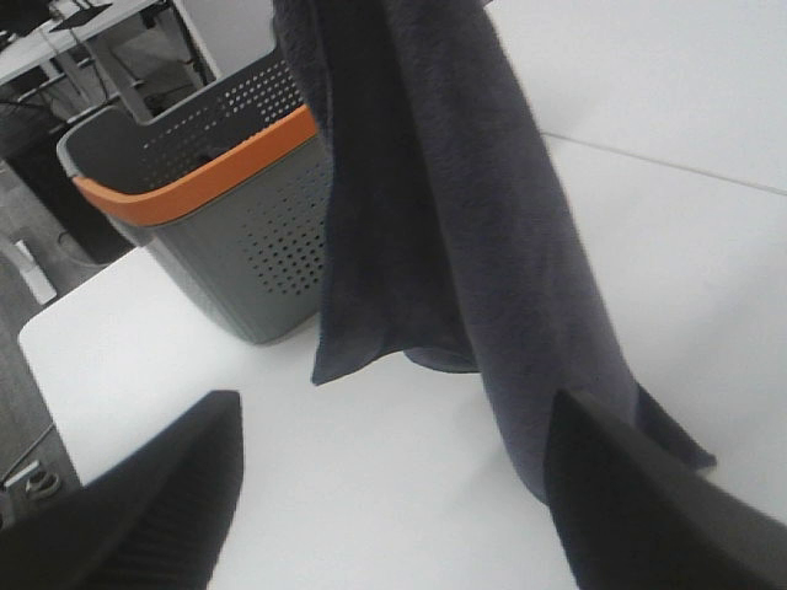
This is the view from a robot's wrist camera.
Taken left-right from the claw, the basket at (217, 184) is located 13 cm left.
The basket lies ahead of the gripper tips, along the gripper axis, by 38 cm.
